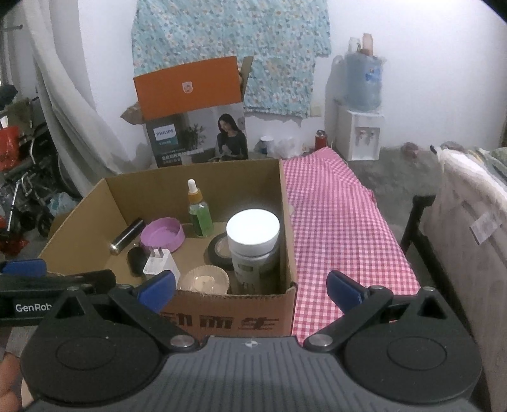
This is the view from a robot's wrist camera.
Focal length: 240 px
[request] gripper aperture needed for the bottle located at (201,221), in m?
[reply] About 0.029 metres
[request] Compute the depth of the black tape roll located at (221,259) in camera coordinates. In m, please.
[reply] About 0.304 metres
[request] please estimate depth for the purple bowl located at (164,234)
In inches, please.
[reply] About 14.5 inches
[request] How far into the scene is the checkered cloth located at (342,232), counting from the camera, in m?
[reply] About 0.338 metres
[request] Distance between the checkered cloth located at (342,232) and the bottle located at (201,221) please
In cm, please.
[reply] About 21.0 centimetres
